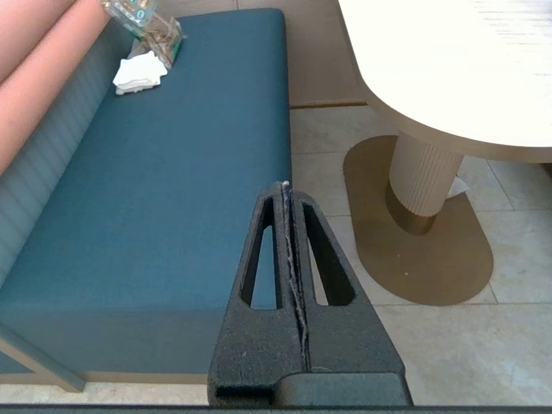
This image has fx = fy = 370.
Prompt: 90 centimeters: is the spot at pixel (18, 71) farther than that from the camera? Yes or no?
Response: no

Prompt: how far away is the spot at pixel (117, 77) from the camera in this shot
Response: It's 102.8 centimeters away.

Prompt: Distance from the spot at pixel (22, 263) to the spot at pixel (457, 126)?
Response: Just about 71.2 centimeters.

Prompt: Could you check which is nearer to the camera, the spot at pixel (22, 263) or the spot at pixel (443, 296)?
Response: The spot at pixel (22, 263), it seems.

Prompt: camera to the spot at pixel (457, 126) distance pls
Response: Roughly 38.6 centimeters.

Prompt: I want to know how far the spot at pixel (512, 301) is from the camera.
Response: The spot at pixel (512, 301) sits about 109.4 centimeters away.

